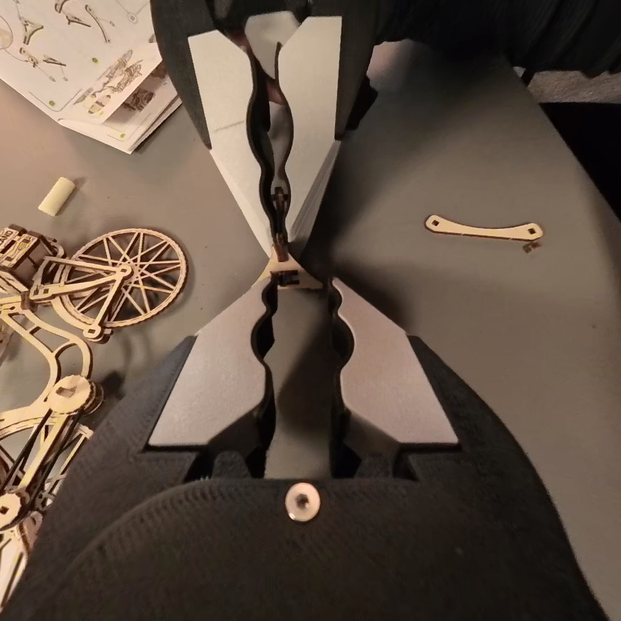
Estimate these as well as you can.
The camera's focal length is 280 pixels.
Q1. Depth reading at the surface at 16,121?
(1) 33.7 centimeters (2) 23.4 centimeters
A1. 2

Q2. Depth reading at the surface at 444,347?
(1) 24.2 centimeters (2) 14.1 centimeters (3) 8.2 centimeters
A2. 2

Q3. Depth reading at the surface at 330,416?
(1) 3.2 centimeters (2) 13.7 centimeters (3) 1.5 centimeters (4) 6.6 centimeters
A3. 2

Q4. Depth reading at the surface at 565,351?
(1) 41.3 centimeters (2) 23.5 centimeters (3) 13.4 centimeters
A4. 3

Q5. Depth reading at the surface at 329,221?
(1) 17.0 centimeters (2) 25.9 centimeters
A5. 1

Q6. Depth reading at the surface at 231,26?
(1) 21.8 centimeters (2) 11.8 centimeters (3) 6.4 centimeters
A6. 2

Q7. Camera-to-surface at 402,94 range?
(1) 19.3 centimeters (2) 8.8 centimeters
A7. 1

Q8. Find the real distance, not the image one, between the surface at 330,416 and the surface at 231,26.
(1) 34.3 centimeters (2) 17.7 centimeters (3) 66.3 centimeters (4) 9.2 centimeters
A8. 2

